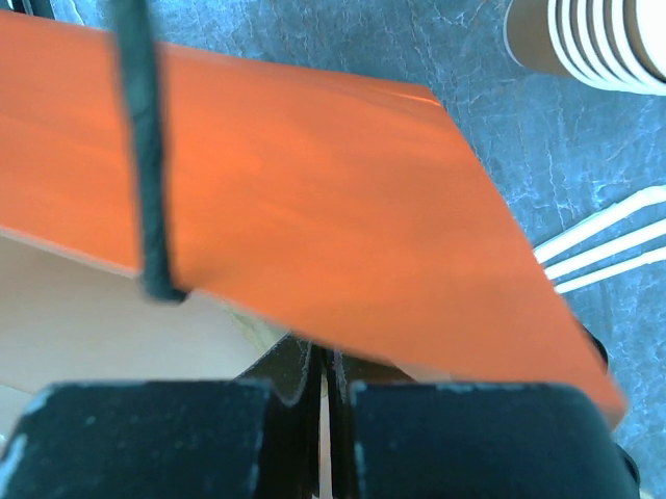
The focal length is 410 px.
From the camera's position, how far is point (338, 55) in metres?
0.291

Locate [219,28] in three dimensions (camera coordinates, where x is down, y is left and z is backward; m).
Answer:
(-0.156, 0.078, -0.283)

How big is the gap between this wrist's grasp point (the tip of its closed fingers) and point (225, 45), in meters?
0.228

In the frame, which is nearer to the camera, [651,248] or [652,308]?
[651,248]

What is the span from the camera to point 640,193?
32.9 cm

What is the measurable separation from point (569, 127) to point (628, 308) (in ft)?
0.609

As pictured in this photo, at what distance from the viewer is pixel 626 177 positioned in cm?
32.8

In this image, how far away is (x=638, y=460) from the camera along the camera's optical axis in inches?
17.66

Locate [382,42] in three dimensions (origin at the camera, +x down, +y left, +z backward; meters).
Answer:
(-0.149, -0.037, -0.288)

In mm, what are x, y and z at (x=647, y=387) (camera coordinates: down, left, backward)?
(139, -322, -410)

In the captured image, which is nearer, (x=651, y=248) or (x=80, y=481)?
(x=80, y=481)

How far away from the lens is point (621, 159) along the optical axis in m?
0.323

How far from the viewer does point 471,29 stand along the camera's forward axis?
0.286 metres

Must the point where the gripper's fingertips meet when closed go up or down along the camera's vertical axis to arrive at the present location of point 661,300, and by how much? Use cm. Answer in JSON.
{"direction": "down", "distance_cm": 2.6}

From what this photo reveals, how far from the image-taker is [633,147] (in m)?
0.319

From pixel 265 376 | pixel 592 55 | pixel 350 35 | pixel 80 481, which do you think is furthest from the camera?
pixel 350 35

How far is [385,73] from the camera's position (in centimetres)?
29.6

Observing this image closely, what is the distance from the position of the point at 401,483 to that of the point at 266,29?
31.1 cm

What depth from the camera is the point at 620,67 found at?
17.4cm

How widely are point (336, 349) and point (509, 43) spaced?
28.1cm

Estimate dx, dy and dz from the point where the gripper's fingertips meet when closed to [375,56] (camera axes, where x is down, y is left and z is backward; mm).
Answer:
(-160, -34, -142)

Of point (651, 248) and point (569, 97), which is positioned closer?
point (569, 97)

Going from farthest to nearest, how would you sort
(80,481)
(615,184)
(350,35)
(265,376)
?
(615,184)
(350,35)
(265,376)
(80,481)

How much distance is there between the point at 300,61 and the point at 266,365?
0.854 ft

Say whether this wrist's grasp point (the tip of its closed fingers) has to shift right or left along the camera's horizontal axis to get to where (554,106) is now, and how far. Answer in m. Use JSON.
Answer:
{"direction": "right", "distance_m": 0.171}

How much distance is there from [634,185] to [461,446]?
1.278 ft

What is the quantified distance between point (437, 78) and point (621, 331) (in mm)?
297
